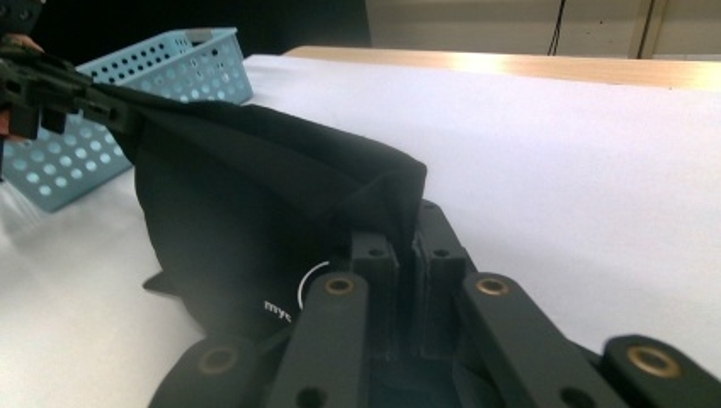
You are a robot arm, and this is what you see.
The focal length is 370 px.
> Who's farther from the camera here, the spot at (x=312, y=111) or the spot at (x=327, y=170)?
spot at (x=312, y=111)
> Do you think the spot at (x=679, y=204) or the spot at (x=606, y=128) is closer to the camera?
spot at (x=679, y=204)
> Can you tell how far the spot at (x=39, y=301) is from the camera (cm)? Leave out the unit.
27.3
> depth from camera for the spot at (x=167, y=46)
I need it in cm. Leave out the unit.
56.9
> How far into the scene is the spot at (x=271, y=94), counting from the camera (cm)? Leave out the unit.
48.7
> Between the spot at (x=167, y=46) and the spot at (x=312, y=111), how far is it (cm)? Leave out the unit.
32.0
